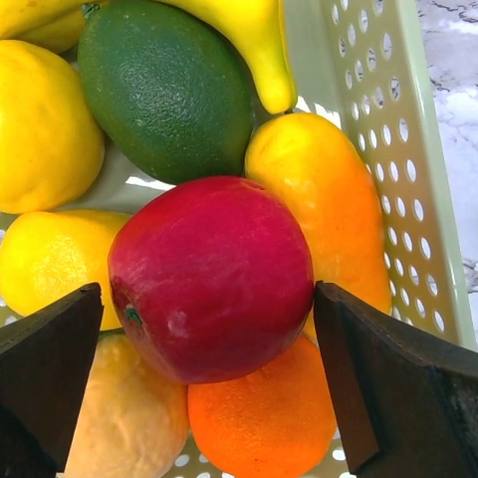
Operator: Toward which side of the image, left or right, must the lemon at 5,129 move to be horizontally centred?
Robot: Right.
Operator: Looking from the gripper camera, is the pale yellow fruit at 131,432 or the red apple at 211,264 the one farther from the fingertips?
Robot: The pale yellow fruit.
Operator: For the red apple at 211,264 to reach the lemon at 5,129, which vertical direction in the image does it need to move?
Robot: Up.
